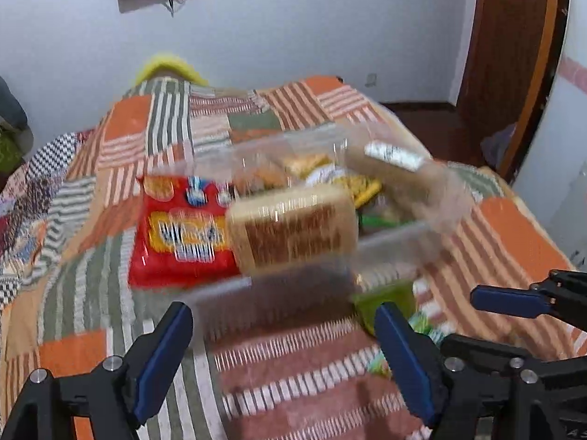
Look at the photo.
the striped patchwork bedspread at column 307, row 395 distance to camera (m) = 0.176
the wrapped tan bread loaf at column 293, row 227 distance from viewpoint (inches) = 6.2
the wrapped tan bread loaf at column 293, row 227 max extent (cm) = 7.3
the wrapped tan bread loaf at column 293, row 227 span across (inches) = 1.8
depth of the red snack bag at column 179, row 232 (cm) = 18.3
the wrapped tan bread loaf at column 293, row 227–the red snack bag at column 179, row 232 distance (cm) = 8.0
